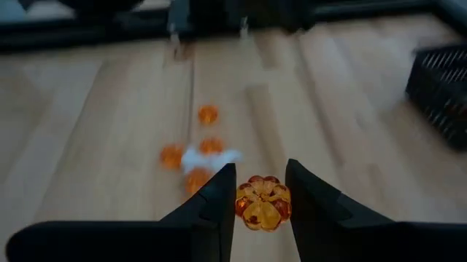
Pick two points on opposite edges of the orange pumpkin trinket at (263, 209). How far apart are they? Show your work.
Physical size ≈ 2.0 cm
Endpoints: (263, 177), (263, 230)
Size in the image = 230 - 177 = 53 px
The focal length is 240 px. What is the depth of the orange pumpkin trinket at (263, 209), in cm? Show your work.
Depth = focal length * physical size / size in the image = 240 * 2.0 / 53 = 9.1 cm
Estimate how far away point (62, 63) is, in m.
0.349
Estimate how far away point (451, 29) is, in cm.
35.1
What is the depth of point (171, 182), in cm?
22.3
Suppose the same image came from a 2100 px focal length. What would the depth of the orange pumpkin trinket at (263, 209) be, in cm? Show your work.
Depth = focal length * physical size / size in the image = 2100 * 2.0 / 53 = 79.2 cm
